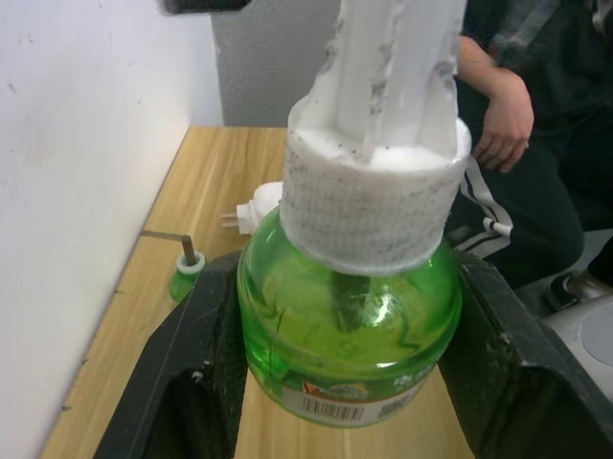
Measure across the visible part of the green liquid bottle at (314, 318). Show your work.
Real span ≈ 3.8 cm
Edges: (240, 303), (445, 347)
Span in the image = √((445 − 240)² + (347 − 303)²) = 210 px
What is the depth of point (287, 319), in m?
0.063
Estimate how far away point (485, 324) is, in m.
0.065
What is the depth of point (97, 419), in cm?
24.9
